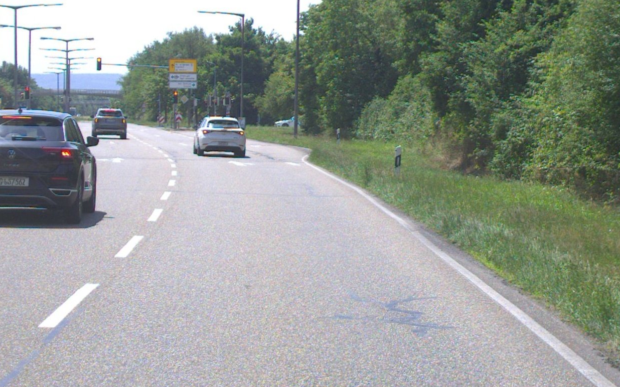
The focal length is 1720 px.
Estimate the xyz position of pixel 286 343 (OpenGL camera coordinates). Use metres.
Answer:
(-0.16, -1.02, -11.74)

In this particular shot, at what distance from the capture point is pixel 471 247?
20853 mm

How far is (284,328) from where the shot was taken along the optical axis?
12.7 m

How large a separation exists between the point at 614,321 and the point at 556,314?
1.81m

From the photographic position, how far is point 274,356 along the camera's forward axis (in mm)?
11154

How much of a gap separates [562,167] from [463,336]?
28519 mm

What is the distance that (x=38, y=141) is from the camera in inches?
868

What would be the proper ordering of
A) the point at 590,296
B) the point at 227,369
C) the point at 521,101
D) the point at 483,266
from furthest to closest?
1. the point at 521,101
2. the point at 483,266
3. the point at 590,296
4. the point at 227,369

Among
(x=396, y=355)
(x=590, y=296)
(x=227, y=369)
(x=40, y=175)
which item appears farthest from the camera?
(x=40, y=175)

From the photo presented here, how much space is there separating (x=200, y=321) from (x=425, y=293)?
3.24m

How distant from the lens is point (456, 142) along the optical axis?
63434 millimetres

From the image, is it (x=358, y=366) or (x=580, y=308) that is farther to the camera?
(x=580, y=308)

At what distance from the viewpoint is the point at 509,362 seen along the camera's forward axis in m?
11.1

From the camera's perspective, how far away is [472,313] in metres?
13.9

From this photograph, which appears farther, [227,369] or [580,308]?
[580,308]

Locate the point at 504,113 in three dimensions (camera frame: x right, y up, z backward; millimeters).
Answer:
(5247, 2154, -46277)

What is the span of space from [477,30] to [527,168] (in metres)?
7.65

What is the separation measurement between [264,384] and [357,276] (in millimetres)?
7052

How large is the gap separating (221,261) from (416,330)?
5.67 metres

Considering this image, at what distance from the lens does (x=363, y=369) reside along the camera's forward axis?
10.6m

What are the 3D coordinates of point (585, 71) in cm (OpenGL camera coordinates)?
(572, 252, -3570)

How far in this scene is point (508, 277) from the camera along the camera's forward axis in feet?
56.4

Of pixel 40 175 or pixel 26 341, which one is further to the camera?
pixel 40 175
